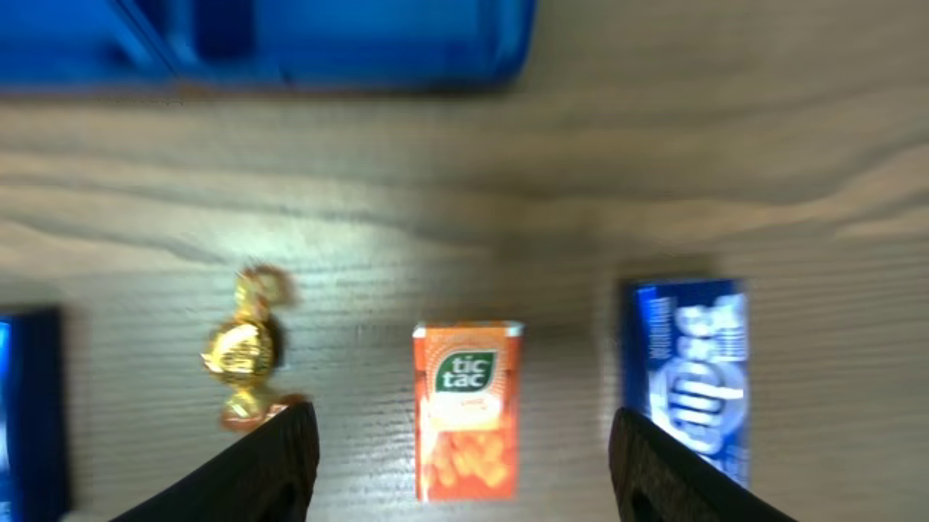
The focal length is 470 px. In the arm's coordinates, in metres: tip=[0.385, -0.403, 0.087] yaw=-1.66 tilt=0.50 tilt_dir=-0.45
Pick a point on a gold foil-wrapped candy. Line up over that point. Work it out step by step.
Gold foil-wrapped candy: pixel (241, 348)
Spot straight below the gripper: (430, 361)
Offset right in the picture ≈ -0.067 m
Offset up in the picture ≈ 0.002 m
Picture right, in the arm's axes = (cos(yaw), sin(yaw)) = (cos(-1.66), sin(-1.66)) = (-0.089, -0.996)
Picture up, in the arm's axes = (-sin(yaw), cos(yaw)) = (0.996, -0.089)
Move = offset right · picture right + offset up · picture up = -0.067 · (-0.089, -0.996) + 0.002 · (0.996, -0.089) = (0.008, 0.067) m
Target = tip + move = (0.385, -0.403) + (0.008, 0.067) = (0.393, -0.336) m
Distance to move = √(0.008² + 0.067²) = 0.067 m
Lined up already (within 0.02 m)? 0.067 ≥ 0.02, so no
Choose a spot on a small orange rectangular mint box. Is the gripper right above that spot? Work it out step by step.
Small orange rectangular mint box: pixel (465, 409)
Spot straight below the gripper: (430, 361)
Offset right in the picture ≈ 0.014 m
Offset up in the picture ≈ -0.018 m
Picture right, in the arm's axes = (cos(yaw), sin(yaw)) = (cos(-1.66), sin(-1.66)) = (-0.089, -0.996)
Picture up, in the arm's axes = (-sin(yaw), cos(yaw)) = (0.996, -0.089)
Move = offset right · picture right + offset up · picture up = 0.014 · (-0.089, -0.996) + (-0.018) · (0.996, -0.089) = (-0.019, -0.012) m
Target = tip + move = (0.385, -0.403) + (-0.019, -0.012) = (0.366, -0.415) m
Distance to move = √((-0.019)² + (-0.012)²) = 0.022 m
Lined up (within 0.02 m)? 0.022 ≥ 0.02, so no
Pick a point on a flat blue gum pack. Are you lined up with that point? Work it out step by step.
Flat blue gum pack: pixel (690, 373)
Spot straight below the gripper: (430, 361)
Offset right in the picture ≈ 0.093 m
Offset up in the picture ≈ -0.004 m
Picture right, in the arm's axes = (cos(yaw), sin(yaw)) = (cos(-1.66), sin(-1.66)) = (-0.089, -0.996)
Picture up, in the arm's axes = (-sin(yaw), cos(yaw)) = (0.996, -0.089)
Move = offset right · picture right + offset up · picture up = 0.093 · (-0.089, -0.996) + (-0.004) · (0.996, -0.089) = (-0.012, -0.092) m
Target = tip + move = (0.385, -0.403) + (-0.012, -0.092) = (0.373, -0.495) m
Distance to move = √((-0.012)² + (-0.092)²) = 0.093 m
Lined up (within 0.02 m)? 0.093 ≥ 0.02, so no
